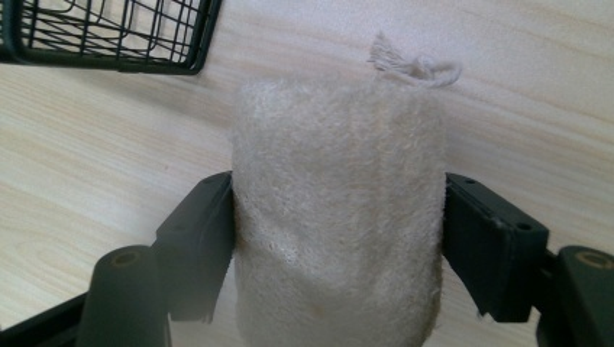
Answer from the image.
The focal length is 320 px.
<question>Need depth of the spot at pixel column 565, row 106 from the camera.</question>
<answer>113mm.</answer>
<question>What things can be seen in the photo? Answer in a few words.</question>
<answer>Fuzzy pad with a cord, gripper jaws, wire basket, wooden surface</answer>
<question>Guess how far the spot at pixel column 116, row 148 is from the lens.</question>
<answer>147mm.</answer>
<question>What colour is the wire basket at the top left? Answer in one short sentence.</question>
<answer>The wire basket is a very dark green, almost black.</answer>
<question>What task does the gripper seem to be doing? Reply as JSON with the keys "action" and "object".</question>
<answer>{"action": "gripping", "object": "soft fuzzy pad"}</answer>
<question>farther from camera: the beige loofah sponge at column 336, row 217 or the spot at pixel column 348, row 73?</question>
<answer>The spot at pixel column 348, row 73.</answer>
